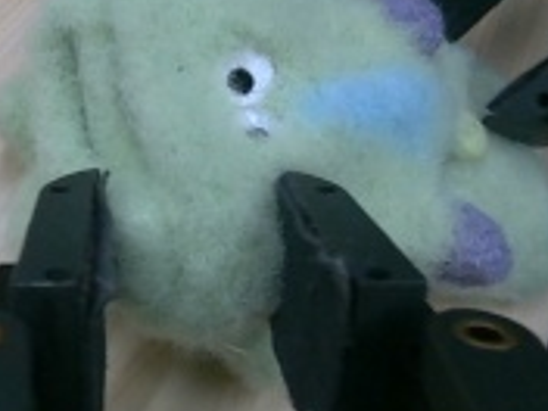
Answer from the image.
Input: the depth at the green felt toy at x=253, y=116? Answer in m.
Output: 0.108 m.
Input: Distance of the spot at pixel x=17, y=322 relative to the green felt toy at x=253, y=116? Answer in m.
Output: 0.054 m.
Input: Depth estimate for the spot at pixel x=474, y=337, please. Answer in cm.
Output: 7.3 cm.
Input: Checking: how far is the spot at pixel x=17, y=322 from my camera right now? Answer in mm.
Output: 66 mm.
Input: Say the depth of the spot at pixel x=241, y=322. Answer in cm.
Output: 9.8 cm.
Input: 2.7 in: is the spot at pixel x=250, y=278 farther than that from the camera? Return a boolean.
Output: True
